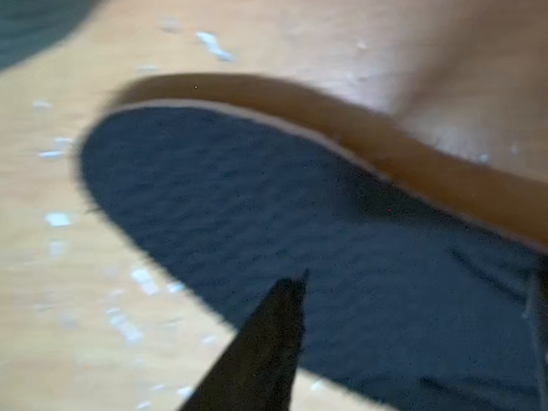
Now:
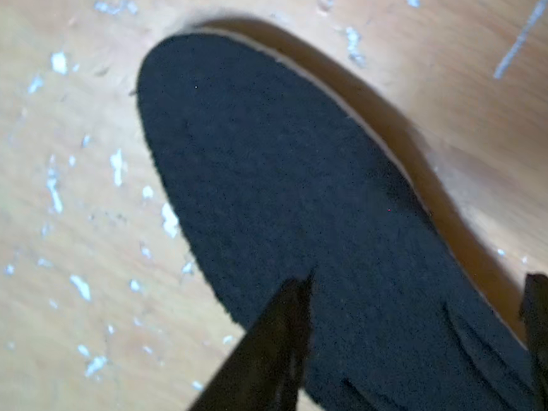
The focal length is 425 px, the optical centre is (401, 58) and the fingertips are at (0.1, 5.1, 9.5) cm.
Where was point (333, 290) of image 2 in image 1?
[349, 293]
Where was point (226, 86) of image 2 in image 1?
[144, 159]
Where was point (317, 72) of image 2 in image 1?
[199, 95]
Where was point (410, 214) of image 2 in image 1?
[362, 182]
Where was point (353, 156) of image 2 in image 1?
[277, 154]
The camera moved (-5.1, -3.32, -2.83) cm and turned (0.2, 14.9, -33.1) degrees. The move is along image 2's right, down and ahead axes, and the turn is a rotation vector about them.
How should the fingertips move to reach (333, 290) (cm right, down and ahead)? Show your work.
Same point in image 1: (349, 293)
Lens distortion: small
Corrected for the turn = (349, 293) rotated by (-0.2, -14.9, 33.1) degrees = (97, 214)
Disparity in x = 97 - 333 = -236 px
Pixels from centre = 97 - 401 = -304 px
Depth = (focal length * move right - pixels from centre * move ahead) / disparity = (425 * (-5.1) - (-304) * (-2.83)) / (-236) = (-2167.5 - 860.32) / (-236) = -3027.82 / (-236) = 12.8 cm
Right of the camera ≈ -2.1 cm
Down from the camera ≈ 6.5 cm
From the fingertips = (right, down, depth) - fingertips = (-2.1, 6.5, 12.8) - (0.1, 5.1, 9.5) = (-2.2, 1.4, 3.3) cm
Between the fingers? no
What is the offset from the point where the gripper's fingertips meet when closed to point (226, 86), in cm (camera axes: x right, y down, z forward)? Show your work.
Same point in image 1: (144, 159)
Lens distortion: small
Corrected for the turn = (144, 159) rotated by (-0.2, -14.9, 33.1) degrees = (-54, -46)
Disparity in x = -54 - 226 = -280 px
Pixels from centre = -54 - 401 = -455 px
Depth = (focal length * move right - pixels from centre * move ahead) / disparity = (425 * (-5.1) - (-455) * (-2.83)) / (-280) = (-2167.5 - 1287.65) / (-280) = -3455.15 / (-280) = 12.3 cm
Right of the camera = (x - centre x) * depth / focal length = (226 - 401) * 12.3 / 425 = -5.1 cm
Down from the camera = (y - centre y) * depth / focal length = (86 - 58) * 12.3 / 425 = 0.8 cm
From the fingertips = (right, down, depth) - fingertips = (-5.1, 0.8, 12.3) - (0.1, 5.1, 9.5) = (-5.2, -4.3, 2.8) cm
Between the fingers? no
